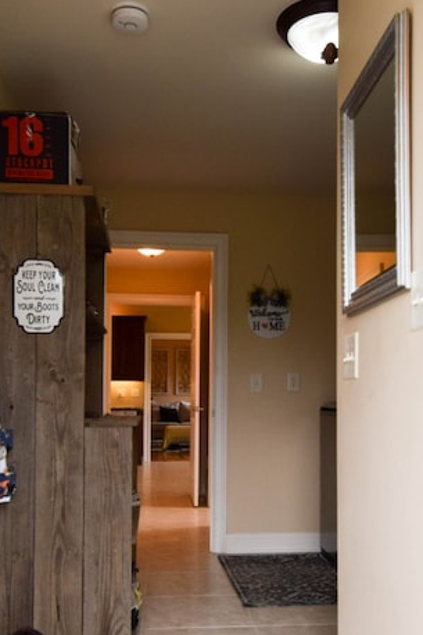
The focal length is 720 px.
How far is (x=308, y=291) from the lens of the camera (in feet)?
15.9

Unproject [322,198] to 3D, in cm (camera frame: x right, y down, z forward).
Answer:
(74, -77, 486)

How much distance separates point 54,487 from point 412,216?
1650mm

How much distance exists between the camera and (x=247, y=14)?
264cm

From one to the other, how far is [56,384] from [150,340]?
29.4 ft

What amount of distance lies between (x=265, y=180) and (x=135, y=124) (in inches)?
45.1

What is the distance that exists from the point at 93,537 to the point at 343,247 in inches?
53.9

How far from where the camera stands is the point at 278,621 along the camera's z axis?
308cm

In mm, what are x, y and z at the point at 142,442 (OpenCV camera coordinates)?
(-1015, 1863, 10468)

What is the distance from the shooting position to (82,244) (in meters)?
2.65

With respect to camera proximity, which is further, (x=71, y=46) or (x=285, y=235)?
(x=285, y=235)

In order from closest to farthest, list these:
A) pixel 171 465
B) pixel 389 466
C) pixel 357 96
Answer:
pixel 389 466, pixel 357 96, pixel 171 465

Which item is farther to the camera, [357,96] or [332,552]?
[332,552]

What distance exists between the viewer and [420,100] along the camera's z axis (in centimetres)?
148

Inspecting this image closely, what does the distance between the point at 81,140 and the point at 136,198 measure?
91 cm

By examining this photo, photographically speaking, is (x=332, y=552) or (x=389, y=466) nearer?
(x=389, y=466)

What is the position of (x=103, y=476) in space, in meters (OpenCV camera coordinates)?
(-0.39, 0.58, 2.58)

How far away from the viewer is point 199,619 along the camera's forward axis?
10.3 feet

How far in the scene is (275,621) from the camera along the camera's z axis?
3.08 meters

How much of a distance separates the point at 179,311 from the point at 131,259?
179 inches

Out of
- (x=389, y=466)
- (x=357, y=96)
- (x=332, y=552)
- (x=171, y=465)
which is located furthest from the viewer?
(x=171, y=465)

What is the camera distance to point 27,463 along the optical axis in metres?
2.55

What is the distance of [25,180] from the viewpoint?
106 inches
